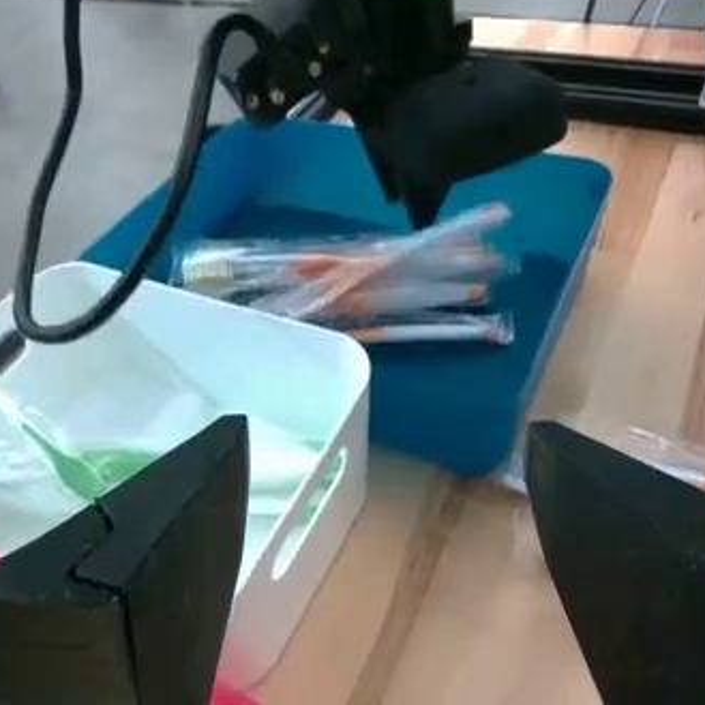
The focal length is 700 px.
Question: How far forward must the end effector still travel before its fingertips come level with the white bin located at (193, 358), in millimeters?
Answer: Estimated 219 millimeters.

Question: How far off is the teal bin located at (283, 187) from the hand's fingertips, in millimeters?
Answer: About 413 millimeters from the teal bin located at (283, 187).

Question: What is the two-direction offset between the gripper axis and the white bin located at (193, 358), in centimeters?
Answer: The in-plane displacement from the gripper axis to the white bin located at (193, 358) amounts to 7.6 centimeters to the left and 7.7 centimeters down.

